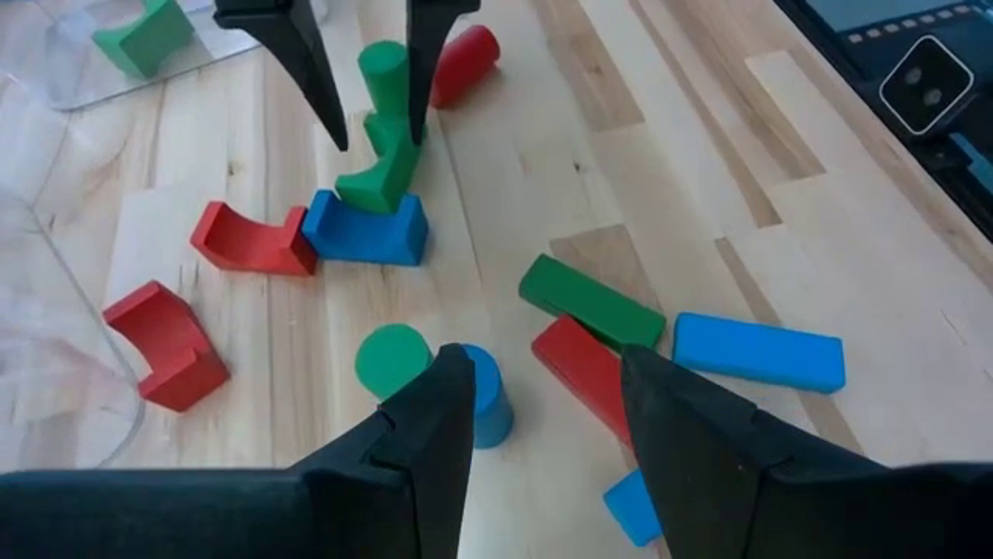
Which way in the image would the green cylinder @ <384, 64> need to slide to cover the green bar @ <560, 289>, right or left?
right

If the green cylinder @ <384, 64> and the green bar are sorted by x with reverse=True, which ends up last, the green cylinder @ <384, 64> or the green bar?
the green cylinder

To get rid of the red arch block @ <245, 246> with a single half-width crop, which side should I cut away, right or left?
left

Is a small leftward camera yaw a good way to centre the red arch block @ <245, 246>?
yes

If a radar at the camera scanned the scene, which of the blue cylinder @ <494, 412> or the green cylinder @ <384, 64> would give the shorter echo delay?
the blue cylinder

